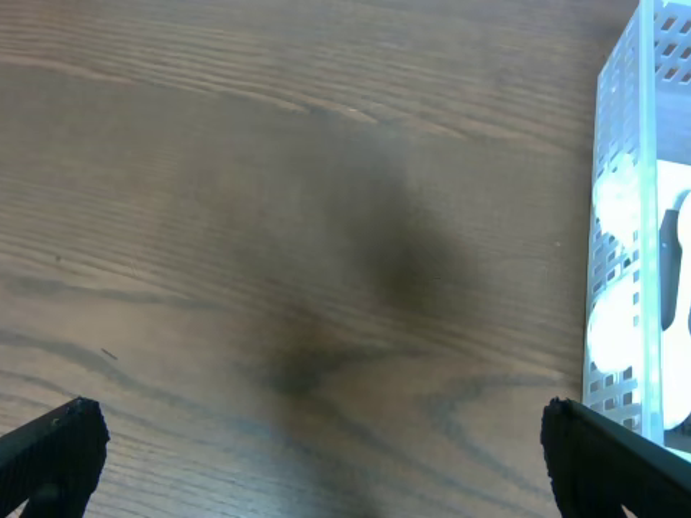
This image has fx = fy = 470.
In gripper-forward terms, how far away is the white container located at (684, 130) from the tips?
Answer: Close to 31.2cm.
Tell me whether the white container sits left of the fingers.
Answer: No.
